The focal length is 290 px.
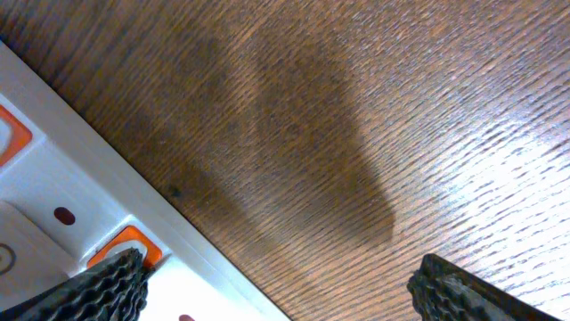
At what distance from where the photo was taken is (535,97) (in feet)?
0.277

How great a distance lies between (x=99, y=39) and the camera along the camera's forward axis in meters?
0.094

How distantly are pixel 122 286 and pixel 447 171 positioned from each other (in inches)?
4.22

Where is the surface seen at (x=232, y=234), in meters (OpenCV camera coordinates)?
(-0.020, 0.030, 0.115)

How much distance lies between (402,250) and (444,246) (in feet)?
0.050

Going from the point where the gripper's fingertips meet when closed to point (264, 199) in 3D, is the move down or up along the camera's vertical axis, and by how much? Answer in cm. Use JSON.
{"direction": "up", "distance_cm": 2.0}

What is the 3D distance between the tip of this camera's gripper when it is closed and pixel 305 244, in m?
0.021

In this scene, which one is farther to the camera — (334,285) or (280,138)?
(334,285)

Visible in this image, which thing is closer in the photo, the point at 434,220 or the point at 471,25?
the point at 471,25

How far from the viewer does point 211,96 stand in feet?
0.317

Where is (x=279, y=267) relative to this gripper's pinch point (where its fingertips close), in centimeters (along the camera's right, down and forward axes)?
(-0.1, 0.9, 2.4)

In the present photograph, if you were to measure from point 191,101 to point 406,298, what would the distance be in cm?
11.3

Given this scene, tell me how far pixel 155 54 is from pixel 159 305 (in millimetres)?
86

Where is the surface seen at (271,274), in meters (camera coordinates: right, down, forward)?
(-0.005, 0.048, 0.120)

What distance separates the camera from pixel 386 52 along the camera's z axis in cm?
8.5

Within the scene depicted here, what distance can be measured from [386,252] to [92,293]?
0.095 metres

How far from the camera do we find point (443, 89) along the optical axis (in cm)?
8.7

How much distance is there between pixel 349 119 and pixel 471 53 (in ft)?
0.128

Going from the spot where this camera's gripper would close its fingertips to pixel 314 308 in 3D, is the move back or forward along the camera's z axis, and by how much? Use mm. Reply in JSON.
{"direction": "forward", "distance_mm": 30}

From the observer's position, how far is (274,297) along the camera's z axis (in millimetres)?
125

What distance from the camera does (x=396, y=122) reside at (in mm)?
92

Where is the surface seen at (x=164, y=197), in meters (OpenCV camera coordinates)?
(-0.046, 0.015, 0.113)

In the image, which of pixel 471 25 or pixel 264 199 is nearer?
pixel 471 25

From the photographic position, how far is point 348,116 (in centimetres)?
9.3

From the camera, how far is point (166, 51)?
9.3cm
